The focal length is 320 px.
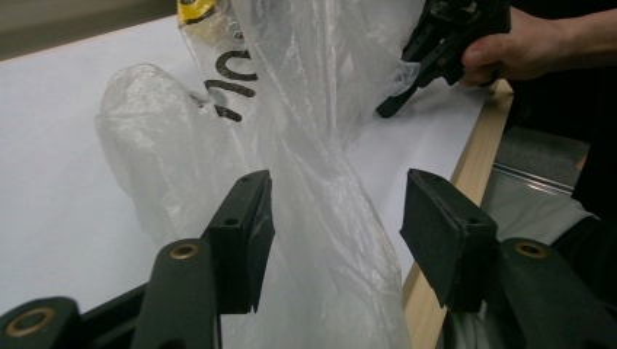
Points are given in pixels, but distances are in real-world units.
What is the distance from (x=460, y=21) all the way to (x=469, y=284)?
26.7cm

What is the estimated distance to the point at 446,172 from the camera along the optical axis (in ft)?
0.828

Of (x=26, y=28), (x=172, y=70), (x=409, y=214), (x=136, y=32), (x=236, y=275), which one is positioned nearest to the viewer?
(x=236, y=275)

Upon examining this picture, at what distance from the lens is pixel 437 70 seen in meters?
0.288

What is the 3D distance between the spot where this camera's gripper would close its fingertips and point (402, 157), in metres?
0.168

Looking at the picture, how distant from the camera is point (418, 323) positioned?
0.181 metres

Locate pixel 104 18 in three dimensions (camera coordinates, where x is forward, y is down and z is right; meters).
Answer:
(1.494, -0.748, -0.976)

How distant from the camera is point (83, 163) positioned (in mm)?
252

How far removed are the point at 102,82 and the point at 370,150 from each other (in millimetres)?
308

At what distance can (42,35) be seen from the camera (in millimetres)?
1320

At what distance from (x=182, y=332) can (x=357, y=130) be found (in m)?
0.260

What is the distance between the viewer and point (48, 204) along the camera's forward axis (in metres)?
0.220

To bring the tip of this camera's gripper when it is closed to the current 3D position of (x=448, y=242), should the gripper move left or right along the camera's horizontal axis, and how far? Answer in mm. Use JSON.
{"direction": "right", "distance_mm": 23}

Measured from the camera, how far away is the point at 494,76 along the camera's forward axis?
12.68 inches

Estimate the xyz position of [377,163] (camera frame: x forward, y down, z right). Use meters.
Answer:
(0.260, -0.009, 0.057)

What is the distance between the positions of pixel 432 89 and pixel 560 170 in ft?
3.783

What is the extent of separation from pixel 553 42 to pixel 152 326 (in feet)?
1.199

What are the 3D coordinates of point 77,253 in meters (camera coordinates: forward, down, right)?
(0.192, 0.048, -0.141)

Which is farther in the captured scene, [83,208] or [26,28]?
[26,28]

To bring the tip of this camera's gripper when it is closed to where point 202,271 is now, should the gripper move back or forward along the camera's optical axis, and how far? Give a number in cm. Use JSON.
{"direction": "back", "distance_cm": 5.5}

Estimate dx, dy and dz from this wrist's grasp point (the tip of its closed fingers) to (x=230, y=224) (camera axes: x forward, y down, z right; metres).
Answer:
(-0.041, 0.004, -0.027)

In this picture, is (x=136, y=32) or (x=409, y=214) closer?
(x=409, y=214)

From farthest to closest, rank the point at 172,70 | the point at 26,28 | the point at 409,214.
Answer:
the point at 26,28
the point at 172,70
the point at 409,214

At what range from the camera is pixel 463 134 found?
28.9 cm

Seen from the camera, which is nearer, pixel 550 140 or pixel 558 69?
pixel 558 69

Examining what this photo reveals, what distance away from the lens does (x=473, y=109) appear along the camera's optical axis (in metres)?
0.323

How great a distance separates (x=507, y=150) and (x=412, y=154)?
123.2cm
